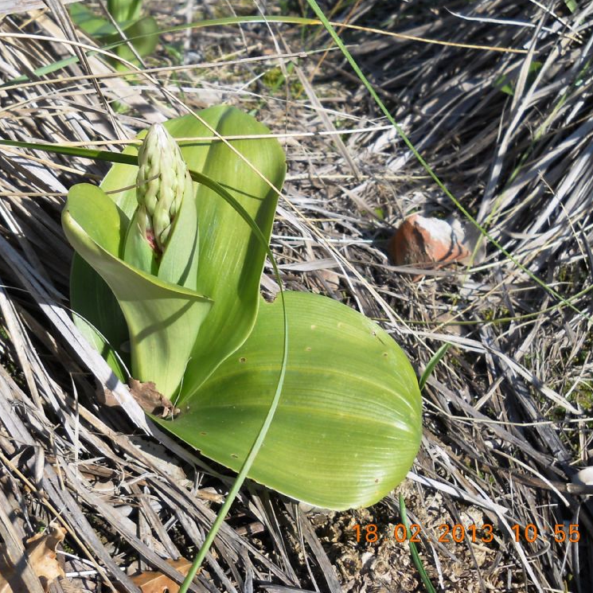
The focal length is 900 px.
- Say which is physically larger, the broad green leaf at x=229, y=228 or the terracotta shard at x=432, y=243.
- The broad green leaf.
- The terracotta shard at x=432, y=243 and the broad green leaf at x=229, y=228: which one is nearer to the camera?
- The broad green leaf.
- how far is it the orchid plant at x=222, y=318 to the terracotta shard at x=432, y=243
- 18.6cm.
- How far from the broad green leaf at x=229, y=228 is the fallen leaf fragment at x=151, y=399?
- 9.4cm.
